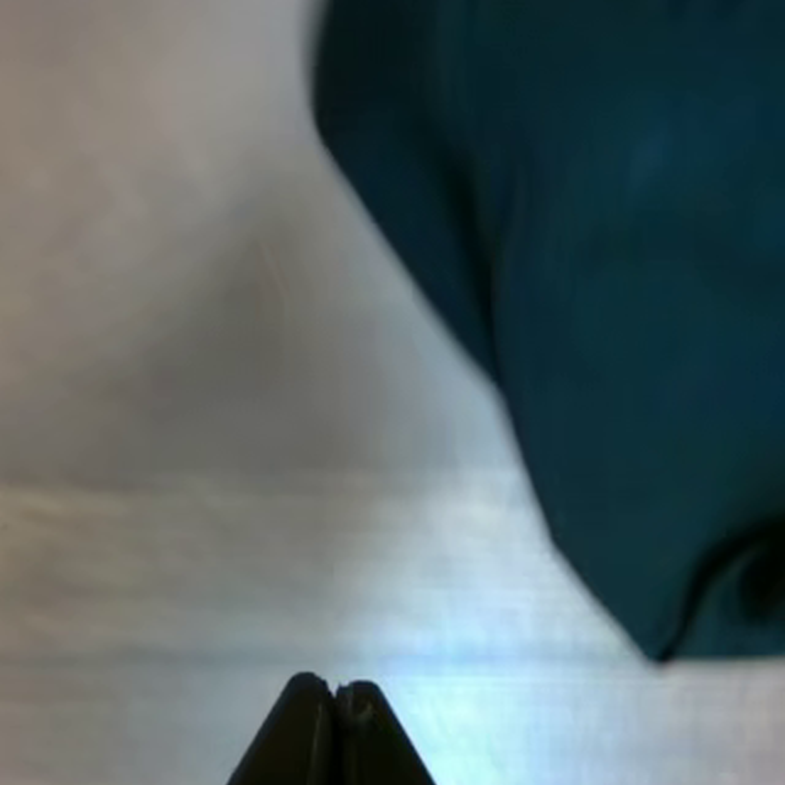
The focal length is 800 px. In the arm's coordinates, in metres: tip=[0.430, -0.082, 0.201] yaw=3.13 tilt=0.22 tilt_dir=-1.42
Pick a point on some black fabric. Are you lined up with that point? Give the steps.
Black fabric: pixel (739, 199)
Going straight down, the gripper lands at: (357, 394)
Error right in the image ≈ 0.127 m
Error up in the image ≈ 0.068 m
Image right, in the arm's axes = (cos(yaw), sin(yaw)) = (cos(3.13), sin(3.13)) = (-1.000, 0.012)
Image up, in the arm's axes = (-sin(yaw), cos(yaw)) = (-0.012, -1.000)
Move = error right * image right + error up * image up = 0.127 * (-1.000, 0.012) + 0.068 * (-0.012, -1.000) = (-0.128, -0.066) m
Goal = tip + move = (0.430, -0.082) + (-0.128, -0.066) = (0.302, -0.148) m
Length of the move = sqrt((-0.128)^2 + (-0.066)^2) = 0.144 m
Lined up (within 0.02 m)? 0.144 >= 0.02, so no
